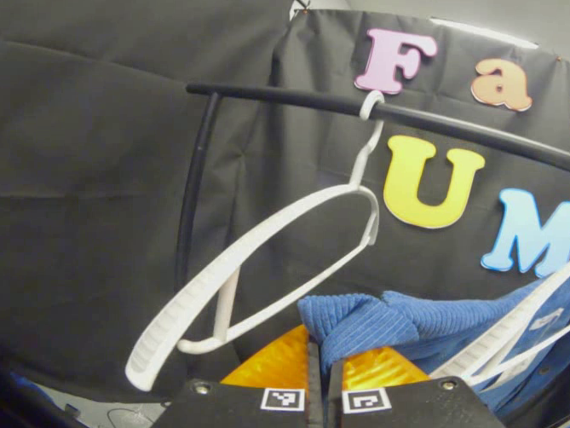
**Question:** does the camera sit more than 300 millimeters from pixel (440, 150)
**Answer:** Yes.

**Question:** What's the straight distance from pixel (129, 77) over to pixel (298, 108)?
**Answer:** Approximately 584 millimeters.

**Question:** Which one is more distant from the lens: pixel (298, 108) or pixel (129, 77)?
**Answer:** Pixel (298, 108).

**Question:** Depth reading at pixel (257, 301)?
**Answer:** Approximately 871 millimeters.

**Question:** is pixel (291, 194) closer than 2000 millimeters to the camera
**Answer:** Yes.

**Question:** Depth of pixel (341, 26) from the viewer?
**Answer:** Approximately 876 millimeters.

